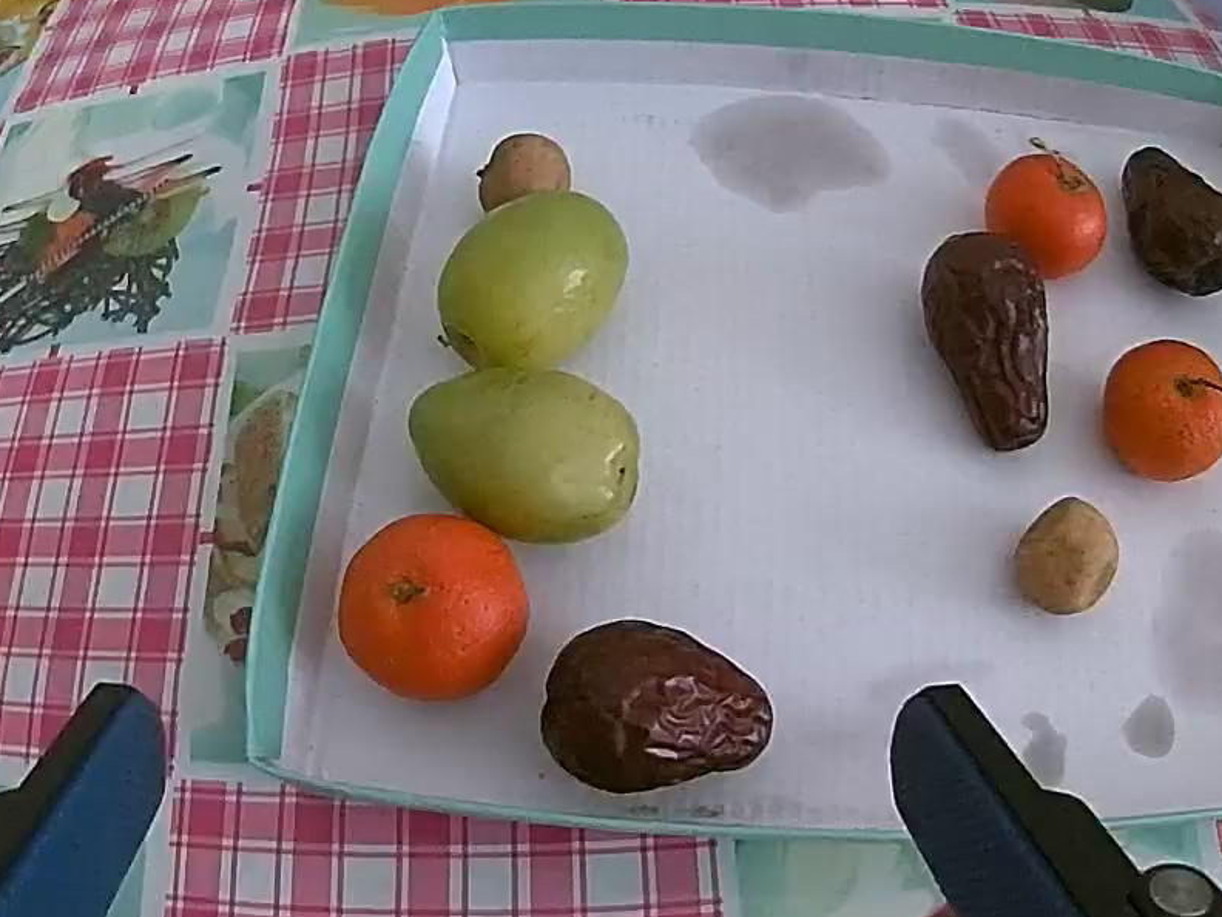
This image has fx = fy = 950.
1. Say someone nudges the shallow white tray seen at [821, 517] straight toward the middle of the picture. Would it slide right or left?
left
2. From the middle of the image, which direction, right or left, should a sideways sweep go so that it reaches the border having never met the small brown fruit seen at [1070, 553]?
left
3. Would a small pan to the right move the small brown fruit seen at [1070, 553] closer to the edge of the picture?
no
